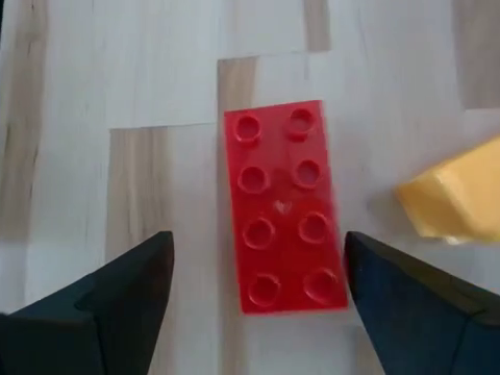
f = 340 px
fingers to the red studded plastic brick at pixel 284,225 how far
18 mm.

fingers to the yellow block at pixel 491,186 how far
65 mm.

